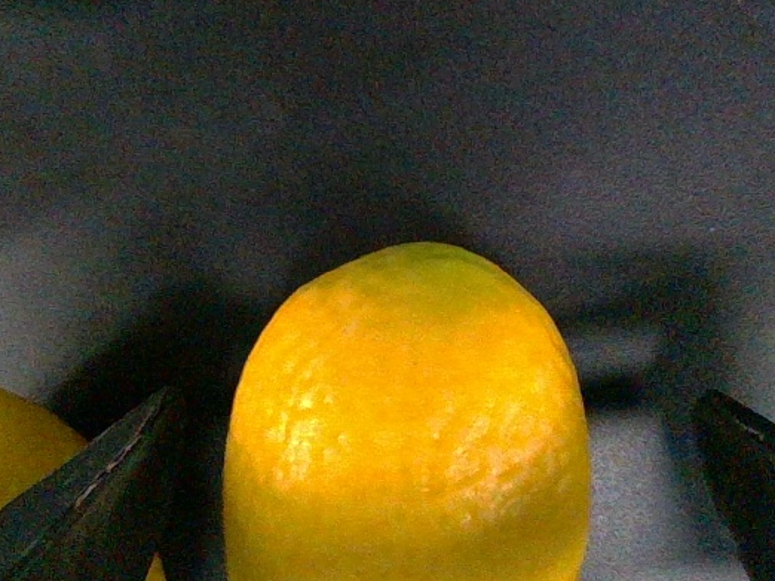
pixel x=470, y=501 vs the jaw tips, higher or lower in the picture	Lower.
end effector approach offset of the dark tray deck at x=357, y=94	46 mm.
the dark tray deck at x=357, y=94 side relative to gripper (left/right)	Left.
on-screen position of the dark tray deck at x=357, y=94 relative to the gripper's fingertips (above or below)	Above.
